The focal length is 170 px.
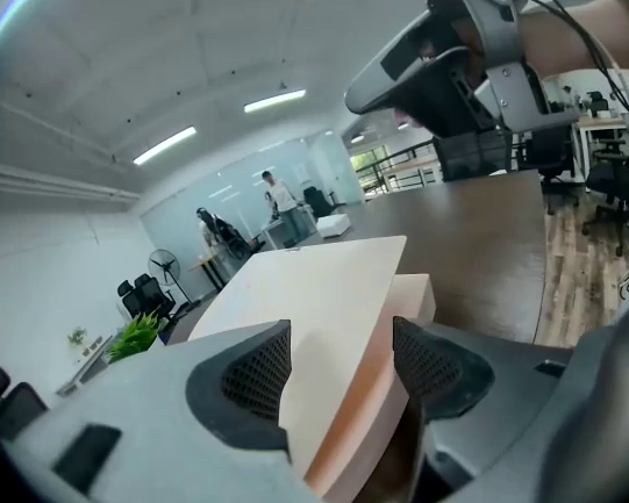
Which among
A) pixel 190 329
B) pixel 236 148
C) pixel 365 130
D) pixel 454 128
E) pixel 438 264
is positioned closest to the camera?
pixel 454 128

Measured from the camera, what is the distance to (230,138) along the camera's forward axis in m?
3.459

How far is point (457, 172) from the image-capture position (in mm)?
800

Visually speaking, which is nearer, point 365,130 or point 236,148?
point 236,148

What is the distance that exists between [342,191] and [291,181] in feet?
6.208

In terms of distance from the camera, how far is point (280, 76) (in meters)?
2.519

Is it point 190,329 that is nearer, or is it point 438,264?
point 438,264

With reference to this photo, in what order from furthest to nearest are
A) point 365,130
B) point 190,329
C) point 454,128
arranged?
point 365,130, point 190,329, point 454,128

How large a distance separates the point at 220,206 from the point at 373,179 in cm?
406.5

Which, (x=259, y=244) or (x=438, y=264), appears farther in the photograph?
(x=259, y=244)

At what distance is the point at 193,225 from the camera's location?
356.9 centimetres

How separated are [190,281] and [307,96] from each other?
5469 millimetres

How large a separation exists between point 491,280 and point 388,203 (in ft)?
2.060

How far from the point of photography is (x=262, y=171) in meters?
3.828

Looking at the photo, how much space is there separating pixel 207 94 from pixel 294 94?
63.59 inches

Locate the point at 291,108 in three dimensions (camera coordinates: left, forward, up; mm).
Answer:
(715, 3697, 3648)

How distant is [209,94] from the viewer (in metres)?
2.249

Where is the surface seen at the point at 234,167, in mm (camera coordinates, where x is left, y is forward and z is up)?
(1879, 3629, 1860)

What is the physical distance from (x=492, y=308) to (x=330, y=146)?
17.612 ft

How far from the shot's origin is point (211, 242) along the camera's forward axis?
9.439 ft

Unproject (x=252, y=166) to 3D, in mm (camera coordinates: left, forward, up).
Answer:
(1476, 3744, 1932)

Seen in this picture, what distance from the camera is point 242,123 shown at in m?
3.445

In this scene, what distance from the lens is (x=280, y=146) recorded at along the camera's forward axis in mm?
3836
